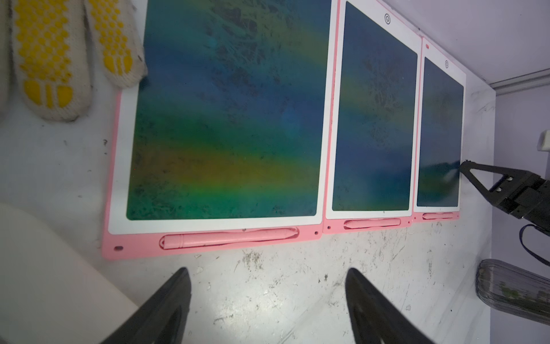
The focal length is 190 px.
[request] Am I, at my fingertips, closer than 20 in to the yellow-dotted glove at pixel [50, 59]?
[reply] yep
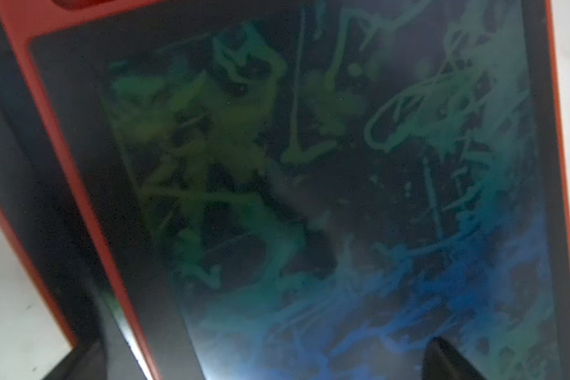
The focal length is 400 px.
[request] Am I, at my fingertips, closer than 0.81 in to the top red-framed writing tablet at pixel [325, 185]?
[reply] nope
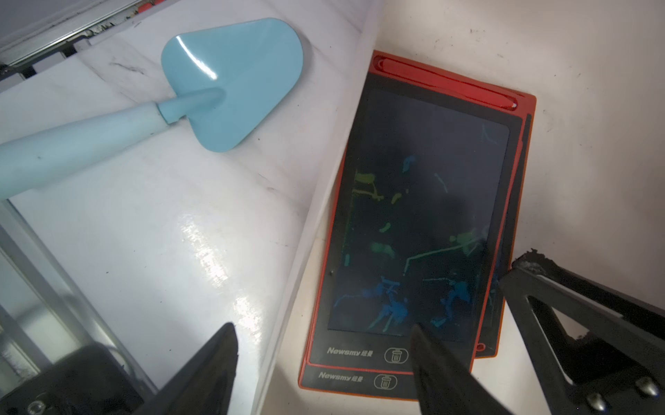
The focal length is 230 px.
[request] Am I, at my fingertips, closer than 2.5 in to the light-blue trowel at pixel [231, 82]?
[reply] nope
